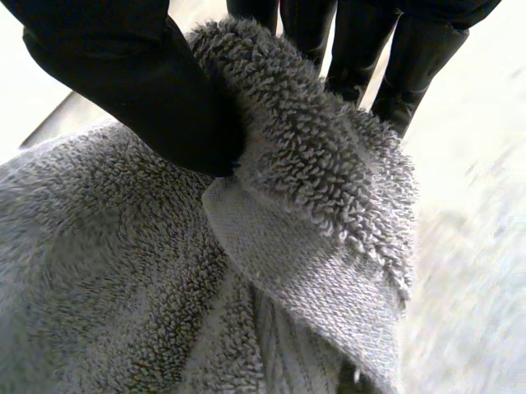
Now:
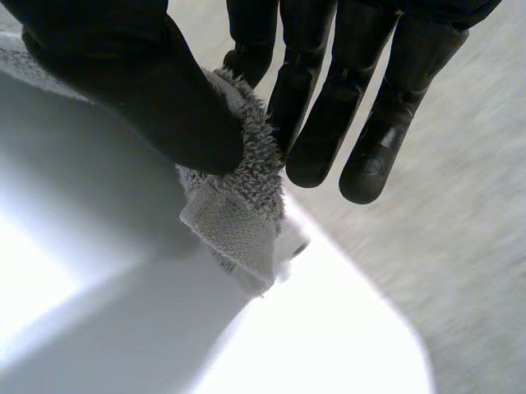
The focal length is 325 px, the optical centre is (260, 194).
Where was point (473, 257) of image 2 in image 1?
out of view
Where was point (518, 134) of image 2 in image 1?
[452, 377]
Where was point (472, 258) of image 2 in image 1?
out of view
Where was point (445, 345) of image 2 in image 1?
out of view
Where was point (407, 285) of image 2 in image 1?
out of view
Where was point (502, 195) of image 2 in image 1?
out of view
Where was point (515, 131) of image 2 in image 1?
[449, 375]
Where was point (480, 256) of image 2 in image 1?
out of view
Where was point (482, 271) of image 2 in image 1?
out of view
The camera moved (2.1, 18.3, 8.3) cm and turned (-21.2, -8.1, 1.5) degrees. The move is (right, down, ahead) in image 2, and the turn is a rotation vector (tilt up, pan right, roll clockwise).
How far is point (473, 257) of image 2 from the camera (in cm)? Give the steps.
In image 1: out of view, so can't triangulate
Depth by eye ≈ 52.7 cm
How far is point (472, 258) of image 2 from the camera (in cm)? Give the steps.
In image 1: out of view, so can't triangulate
Depth by eye ≈ 52.8 cm
